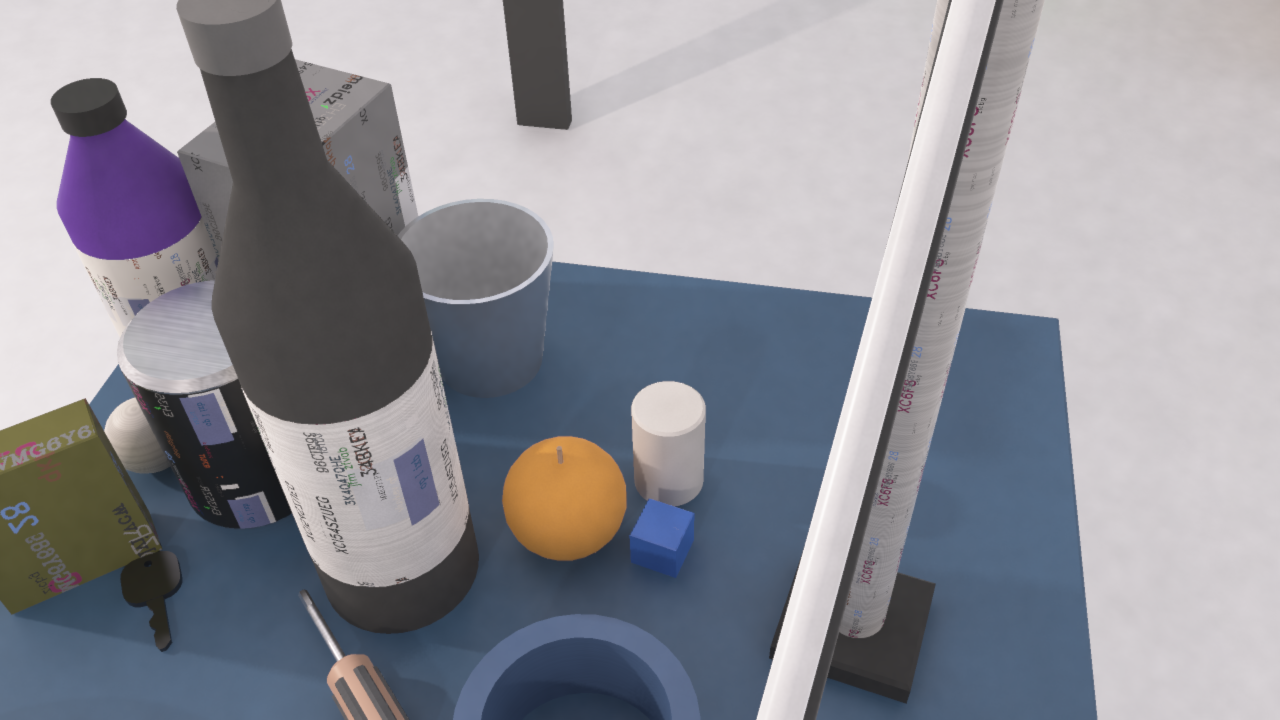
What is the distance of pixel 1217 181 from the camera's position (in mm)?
2182

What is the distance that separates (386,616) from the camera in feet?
1.681

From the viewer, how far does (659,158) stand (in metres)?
2.274

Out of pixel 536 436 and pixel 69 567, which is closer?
pixel 69 567

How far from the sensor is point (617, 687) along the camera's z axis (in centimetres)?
49.0

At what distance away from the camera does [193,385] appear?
1.606ft

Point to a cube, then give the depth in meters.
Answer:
(662, 537), 0.529 meters

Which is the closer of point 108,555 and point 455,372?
point 108,555

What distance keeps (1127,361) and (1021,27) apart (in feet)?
5.639

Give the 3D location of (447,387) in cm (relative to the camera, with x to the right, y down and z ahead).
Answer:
(-11.0, 1.6, 63.3)

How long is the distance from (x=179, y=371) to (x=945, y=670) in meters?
0.369

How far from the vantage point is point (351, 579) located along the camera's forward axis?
492 millimetres

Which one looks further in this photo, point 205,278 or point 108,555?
point 205,278

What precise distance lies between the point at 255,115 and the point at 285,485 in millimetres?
174

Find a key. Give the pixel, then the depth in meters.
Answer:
(153, 589), 0.539 meters

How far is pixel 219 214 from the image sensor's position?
0.556 m

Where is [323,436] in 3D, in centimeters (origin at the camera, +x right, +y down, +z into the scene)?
(-12.0, 2.9, 42.1)

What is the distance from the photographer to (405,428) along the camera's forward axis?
0.436 meters

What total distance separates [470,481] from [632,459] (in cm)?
8.6
